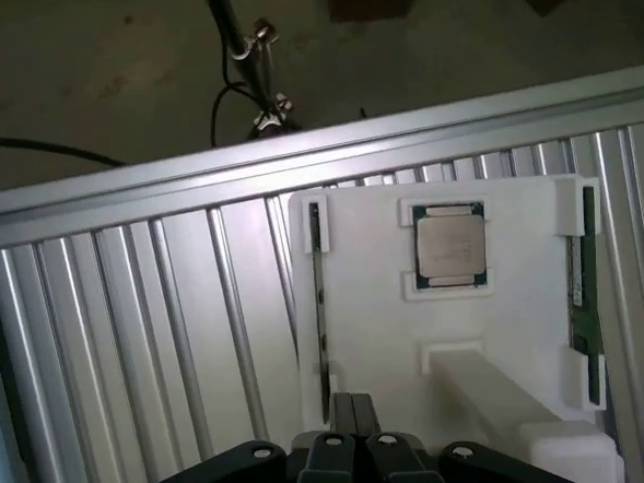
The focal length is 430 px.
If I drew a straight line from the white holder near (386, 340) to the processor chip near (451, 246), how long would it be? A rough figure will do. About 7 centimeters apart.
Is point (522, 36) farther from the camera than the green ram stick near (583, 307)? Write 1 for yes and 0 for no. 1
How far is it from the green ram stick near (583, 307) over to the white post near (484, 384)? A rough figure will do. Roughly 10 centimeters in a straight line.
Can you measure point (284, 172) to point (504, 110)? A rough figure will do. Somewhere around 15 centimeters.
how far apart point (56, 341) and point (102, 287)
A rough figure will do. I'd say 5 centimeters.
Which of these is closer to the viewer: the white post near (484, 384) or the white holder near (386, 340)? The white post is closer.
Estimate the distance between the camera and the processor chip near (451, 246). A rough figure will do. Its depth is about 27 centimeters.
